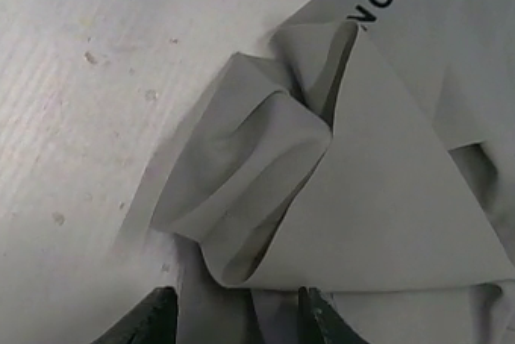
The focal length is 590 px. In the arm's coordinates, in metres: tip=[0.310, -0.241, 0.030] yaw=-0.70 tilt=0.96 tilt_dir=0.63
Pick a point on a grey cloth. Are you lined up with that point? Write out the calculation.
Grey cloth: at (441, 161)
Spot straight below the gripper: (227, 294)
Error right in the image: about 0.062 m
Error up in the image: about 0.038 m
Image right, in the arm's axes = (cos(yaw), sin(yaw)) = (cos(-0.70), sin(-0.70)) = (0.765, -0.644)
Image up, in the arm's axes = (-sin(yaw), cos(yaw)) = (0.644, 0.765)
Move = error right * image right + error up * image up = 0.062 * (0.765, -0.644) + 0.038 * (0.644, 0.765) = (0.072, -0.011) m
New position = tip + move = (0.310, -0.241) + (0.072, -0.011) = (0.382, -0.252) m
Length of the move = sqrt(0.072^2 + (-0.011)^2) = 0.073 m
Lined up (within 0.02 m)? 0.073 >= 0.02, so no
